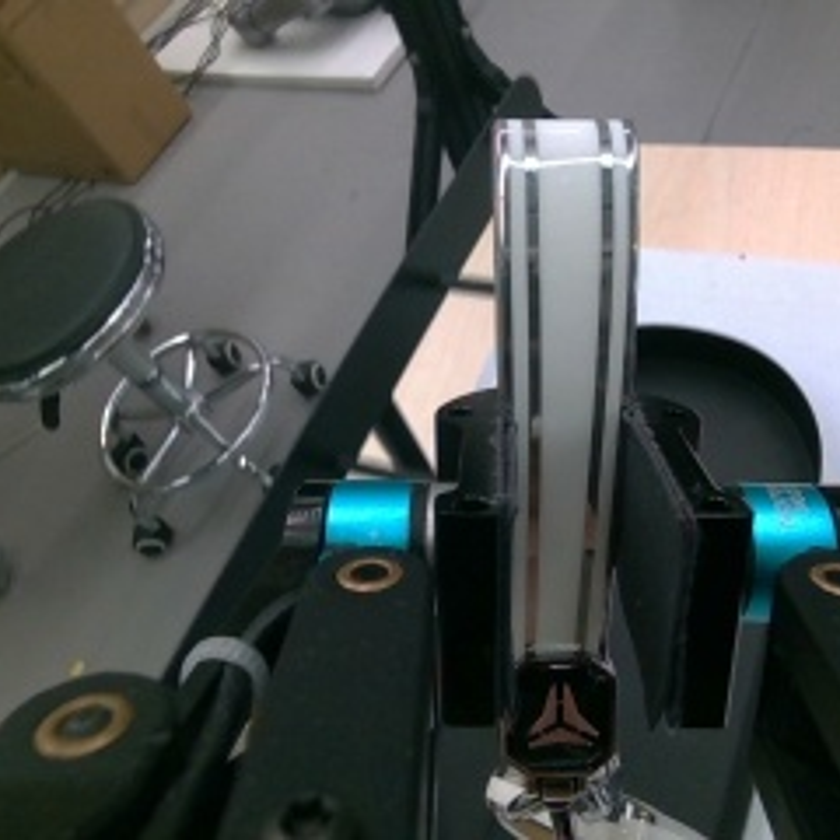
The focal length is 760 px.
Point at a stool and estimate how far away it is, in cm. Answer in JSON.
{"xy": [57, 299], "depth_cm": 97.7}
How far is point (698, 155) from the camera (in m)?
0.532
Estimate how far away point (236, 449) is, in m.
1.196
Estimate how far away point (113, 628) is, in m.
1.229
